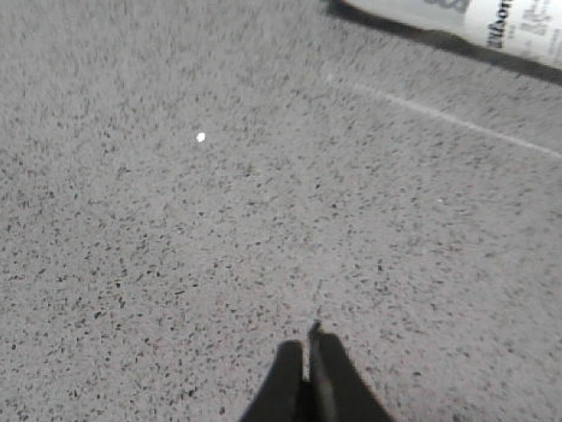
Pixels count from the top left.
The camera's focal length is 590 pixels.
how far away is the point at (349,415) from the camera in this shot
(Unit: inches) ~3.3 in
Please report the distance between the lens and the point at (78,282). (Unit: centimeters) ~31.8 cm
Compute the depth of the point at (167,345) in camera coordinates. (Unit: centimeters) ~29.0 cm
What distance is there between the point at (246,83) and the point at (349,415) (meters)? ~0.315 m
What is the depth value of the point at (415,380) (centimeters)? ~26.0 cm
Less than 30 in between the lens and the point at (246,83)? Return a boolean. True
